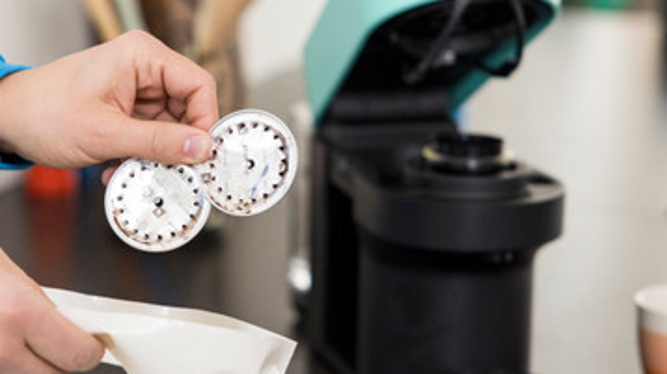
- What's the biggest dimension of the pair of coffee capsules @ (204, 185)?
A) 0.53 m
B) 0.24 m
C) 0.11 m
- C) 0.11 m
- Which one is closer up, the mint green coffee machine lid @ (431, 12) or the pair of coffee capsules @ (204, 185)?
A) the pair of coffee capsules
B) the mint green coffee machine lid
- A) the pair of coffee capsules
